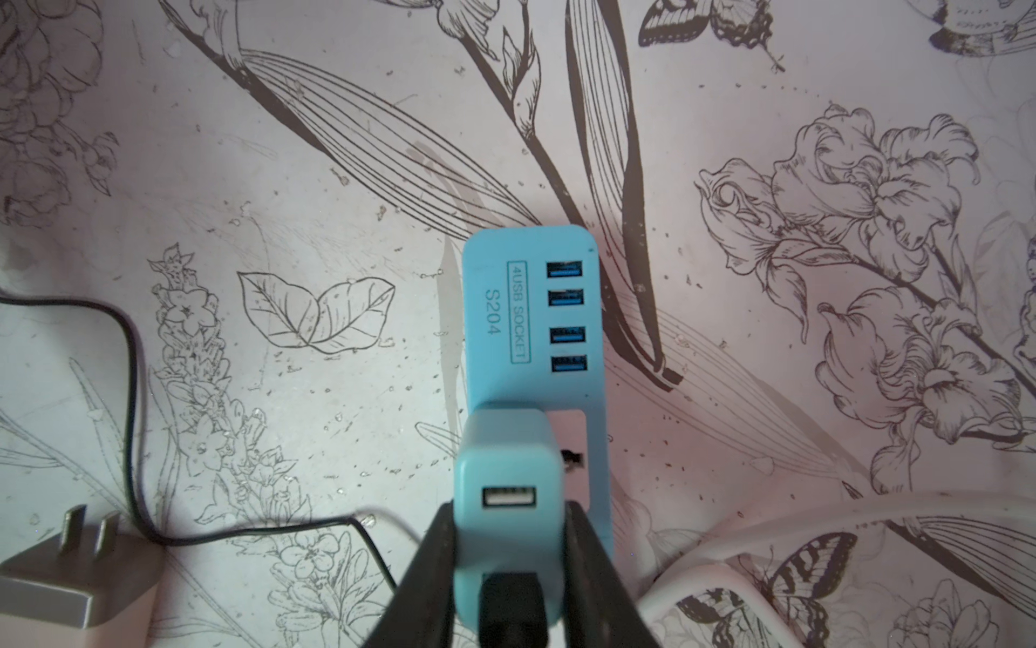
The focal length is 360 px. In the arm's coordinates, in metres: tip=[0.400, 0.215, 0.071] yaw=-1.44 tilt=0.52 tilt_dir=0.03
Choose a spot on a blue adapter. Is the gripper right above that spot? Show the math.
Blue adapter: at (508, 466)
Spot straight below the gripper: (511, 525)
Error right in the picture: about -0.002 m
Error up in the picture: about 0.017 m
Picture right, in the arm's axes = (cos(yaw), sin(yaw)) = (cos(-1.44), sin(-1.44)) = (0.130, -0.991)
Picture up, in the arm's axes = (-sin(yaw), cos(yaw)) = (0.991, 0.130)
Move = error right * picture right + error up * picture up = -0.002 * (0.130, -0.991) + 0.017 * (0.991, 0.130) = (0.017, 0.004) m
Target = tip + move = (0.400, 0.215) + (0.017, 0.004) = (0.417, 0.219) m
Length of the move = sqrt(0.017^2 + 0.004^2) = 0.017 m
Lined up (within 0.02 m)? 0.017 < 0.02, so yes
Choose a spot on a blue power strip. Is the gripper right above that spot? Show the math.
Blue power strip: at (532, 326)
Spot straight below the gripper: (511, 525)
Error right in the picture: about 0.009 m
Error up in the picture: about 0.049 m
Picture right, in the arm's axes = (cos(yaw), sin(yaw)) = (cos(-1.44), sin(-1.44)) = (0.130, -0.991)
Picture up, in the arm's axes = (-sin(yaw), cos(yaw)) = (0.991, 0.130)
Move = error right * picture right + error up * picture up = 0.009 * (0.130, -0.991) + 0.049 * (0.991, 0.130) = (0.050, -0.003) m
Target = tip + move = (0.400, 0.215) + (0.050, -0.003) = (0.450, 0.212) m
Length of the move = sqrt(0.050^2 + (-0.003)^2) = 0.050 m
Lined up (within 0.02 m)? 0.050 >= 0.02, so no
